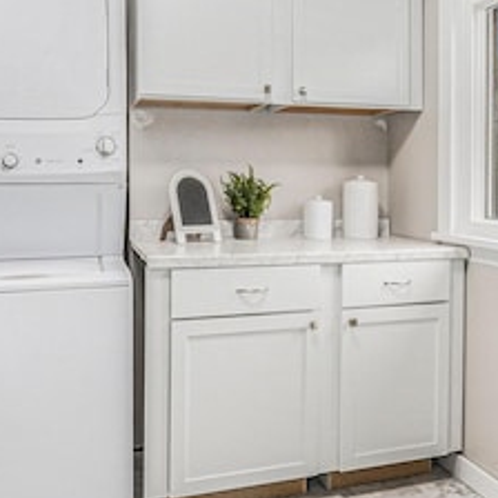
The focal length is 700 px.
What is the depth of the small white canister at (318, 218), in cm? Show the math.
Edges: (318, 196), (318, 241)
Physical size ≈ 19.1 cm
Size in pixels = 241 - 196 = 45 px
Distance = focal length × physical size / size in pixels = 700 × 19.1 / 45 = 297.1 cm
